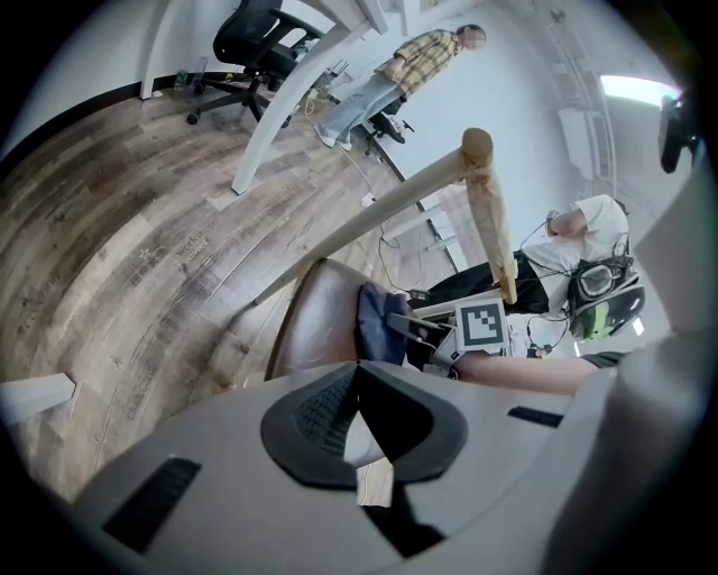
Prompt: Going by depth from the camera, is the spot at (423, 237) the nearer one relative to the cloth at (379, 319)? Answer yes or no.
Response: No

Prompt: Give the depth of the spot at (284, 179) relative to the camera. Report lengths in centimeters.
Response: 79.3

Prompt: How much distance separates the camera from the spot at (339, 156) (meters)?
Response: 1.311

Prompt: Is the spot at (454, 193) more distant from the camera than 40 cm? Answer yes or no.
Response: Yes

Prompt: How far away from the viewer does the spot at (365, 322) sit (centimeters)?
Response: 28.3

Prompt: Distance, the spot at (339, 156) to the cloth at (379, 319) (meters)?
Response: 1.580

